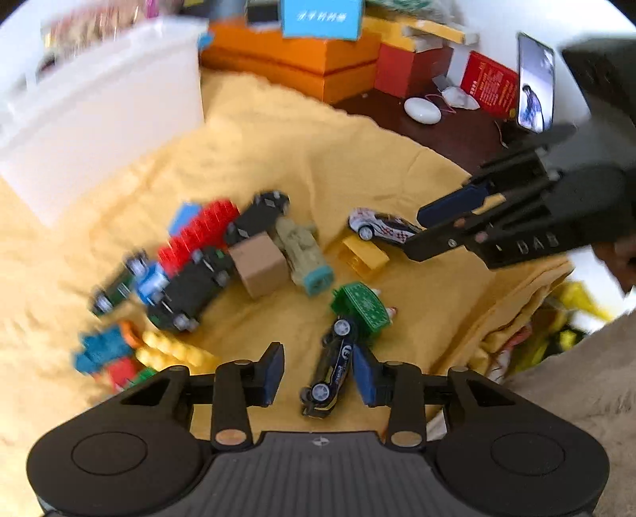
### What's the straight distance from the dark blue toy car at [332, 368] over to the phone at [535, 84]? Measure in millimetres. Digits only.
470

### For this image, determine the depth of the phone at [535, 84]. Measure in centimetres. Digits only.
26.8

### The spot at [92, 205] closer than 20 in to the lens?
Yes.

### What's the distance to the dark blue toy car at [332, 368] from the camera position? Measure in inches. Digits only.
6.0

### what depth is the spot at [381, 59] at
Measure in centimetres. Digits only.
35.7

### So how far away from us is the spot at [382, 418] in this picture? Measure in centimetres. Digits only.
15.8

